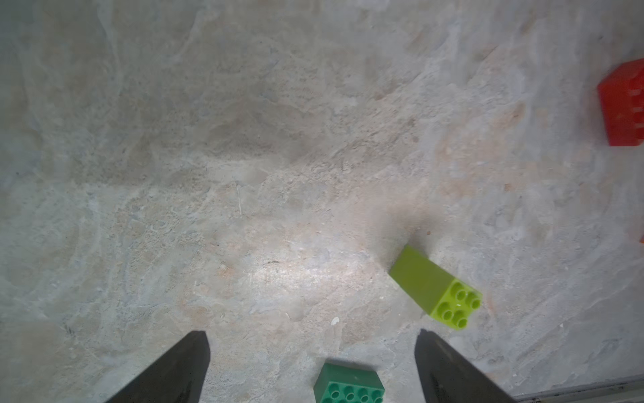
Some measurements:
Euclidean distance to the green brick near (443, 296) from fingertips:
106 millimeters
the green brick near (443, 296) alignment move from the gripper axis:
right: 89 millimeters and down: 29 millimeters
